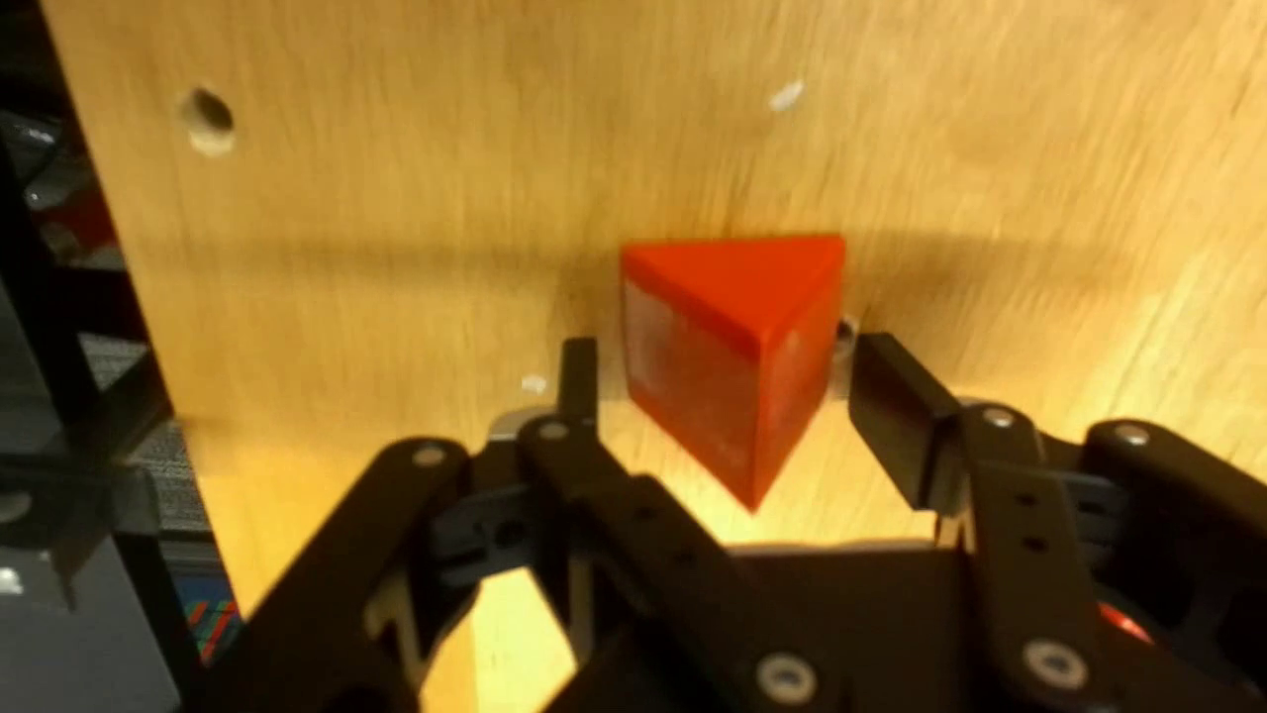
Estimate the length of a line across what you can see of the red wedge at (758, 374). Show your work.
Real size ≈ 4.3 cm
Edges: (628, 379), (830, 372)
Size in pixels = √((830 - 628)² + (379 - 372)²) = 202 px
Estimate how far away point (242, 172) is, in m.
0.143
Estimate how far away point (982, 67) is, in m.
0.128
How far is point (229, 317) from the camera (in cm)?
16.0
